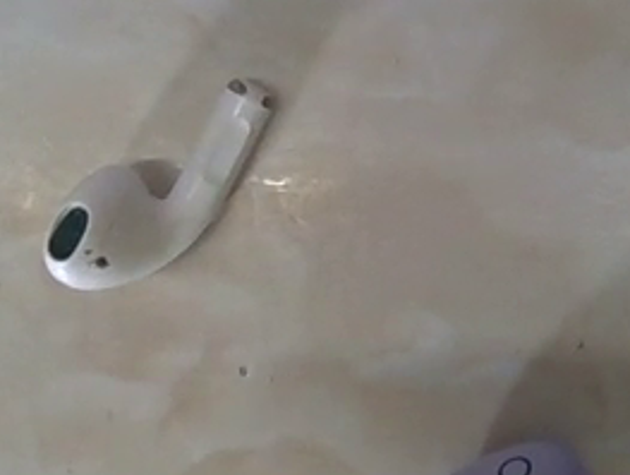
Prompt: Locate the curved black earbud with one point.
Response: I don't see any curved black earbud in this image.

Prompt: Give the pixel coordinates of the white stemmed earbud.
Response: [142, 212]

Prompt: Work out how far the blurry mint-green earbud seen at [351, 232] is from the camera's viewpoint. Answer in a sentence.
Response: I can't spot any blurry mint-green earbud.

